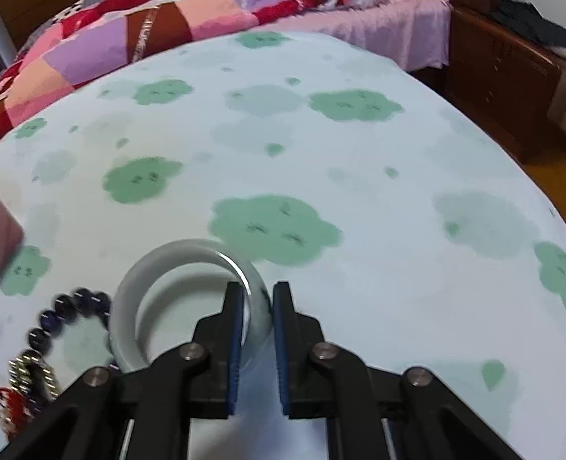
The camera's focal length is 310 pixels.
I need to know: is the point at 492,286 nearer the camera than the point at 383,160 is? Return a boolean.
true
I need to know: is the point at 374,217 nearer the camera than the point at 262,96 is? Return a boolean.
true
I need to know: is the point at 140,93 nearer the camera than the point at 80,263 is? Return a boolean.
false
